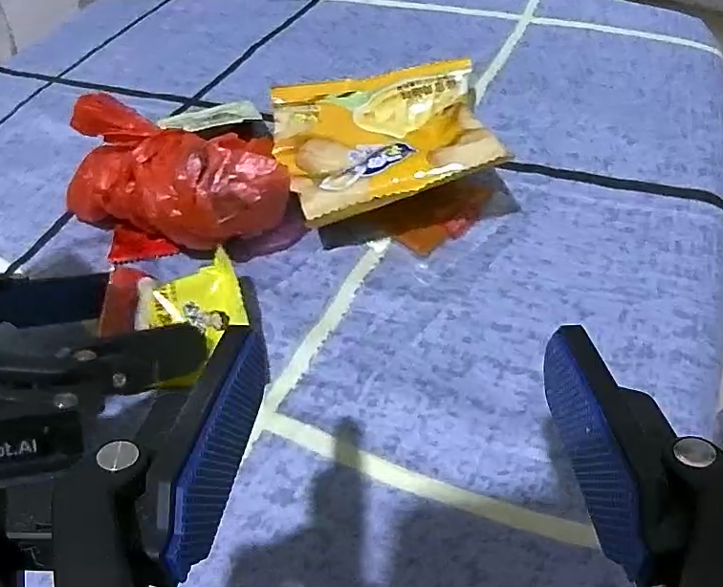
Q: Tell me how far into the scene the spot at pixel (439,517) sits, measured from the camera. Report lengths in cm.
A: 16.8 cm
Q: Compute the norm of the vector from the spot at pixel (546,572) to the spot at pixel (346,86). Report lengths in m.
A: 0.248 m
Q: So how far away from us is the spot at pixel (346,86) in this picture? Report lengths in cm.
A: 29.7 cm
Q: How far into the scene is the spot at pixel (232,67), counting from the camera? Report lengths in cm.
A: 36.6 cm
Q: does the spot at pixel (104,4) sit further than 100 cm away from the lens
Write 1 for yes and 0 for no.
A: 0
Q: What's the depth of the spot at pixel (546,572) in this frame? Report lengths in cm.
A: 15.0 cm
